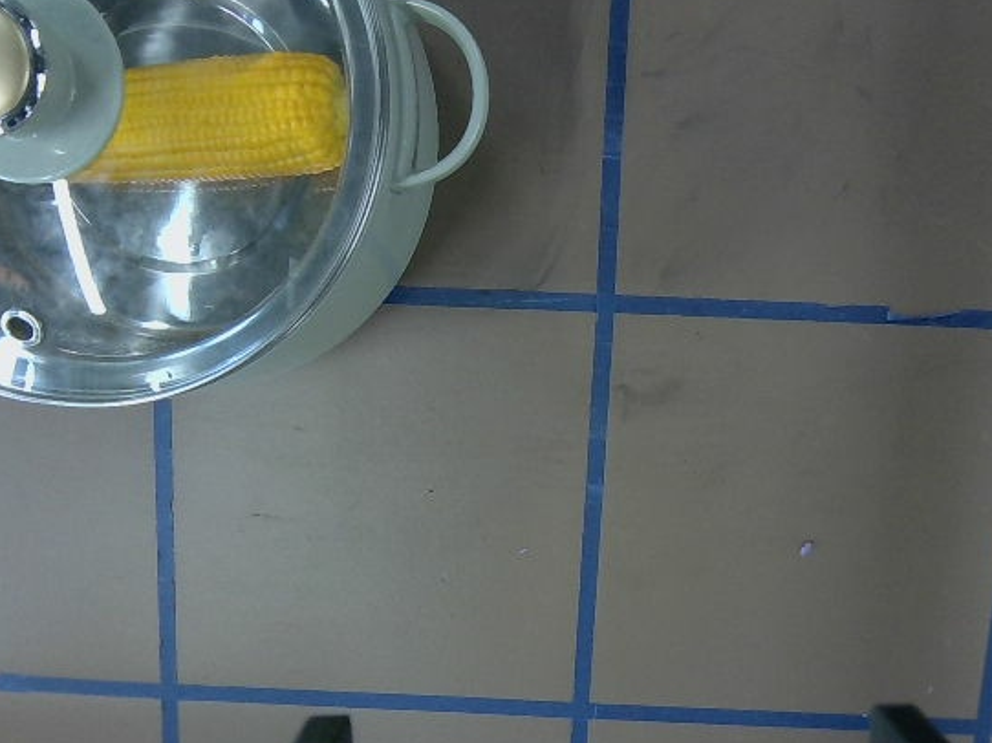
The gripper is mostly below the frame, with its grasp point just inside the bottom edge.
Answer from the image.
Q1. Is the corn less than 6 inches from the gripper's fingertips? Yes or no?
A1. No.

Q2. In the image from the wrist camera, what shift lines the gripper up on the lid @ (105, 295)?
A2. Roughly 8.4 inches left and 3.6 inches up.

